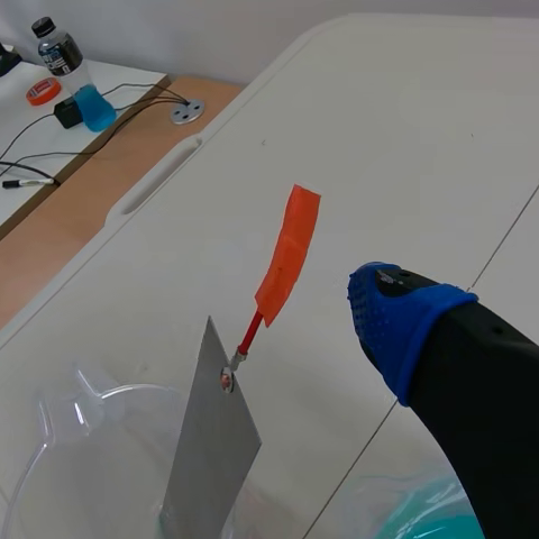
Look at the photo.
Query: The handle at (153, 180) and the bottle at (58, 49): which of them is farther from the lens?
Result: the bottle
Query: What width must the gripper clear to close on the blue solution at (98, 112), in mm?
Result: 58 mm
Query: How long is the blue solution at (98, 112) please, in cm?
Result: 8.9 cm
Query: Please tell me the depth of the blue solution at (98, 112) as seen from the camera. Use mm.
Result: 901 mm
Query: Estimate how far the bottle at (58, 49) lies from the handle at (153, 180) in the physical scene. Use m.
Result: 0.528 m
